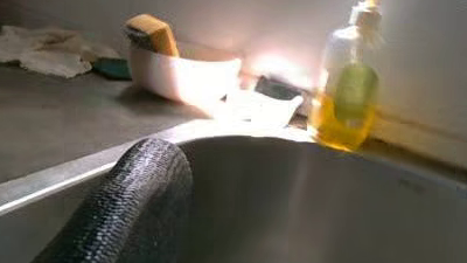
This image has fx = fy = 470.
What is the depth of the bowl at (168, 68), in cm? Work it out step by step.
Physical size: about 12.4 cm
Edge pixels: (129, 60), (237, 84)
Apparent size = sqrt((237 - 129)^2 + (84 - 60)^2) = 111 px
Depth = focal length * physical size / apparent size = 470 * 12.4 / 111 = 52.5 cm
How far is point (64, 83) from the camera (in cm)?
52.1
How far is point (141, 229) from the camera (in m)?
0.071
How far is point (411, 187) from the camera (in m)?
0.490
